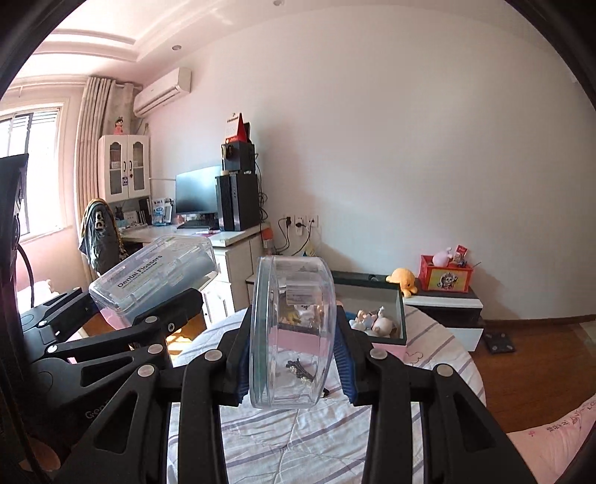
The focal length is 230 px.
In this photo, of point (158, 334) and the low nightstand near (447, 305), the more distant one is the low nightstand near (447, 305).
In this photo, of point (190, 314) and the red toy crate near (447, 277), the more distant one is the red toy crate near (447, 277).
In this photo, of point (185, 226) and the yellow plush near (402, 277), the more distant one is point (185, 226).
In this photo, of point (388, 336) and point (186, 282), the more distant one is point (388, 336).
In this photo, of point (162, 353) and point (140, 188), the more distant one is point (140, 188).
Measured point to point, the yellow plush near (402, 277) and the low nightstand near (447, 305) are 31.4 cm apart.
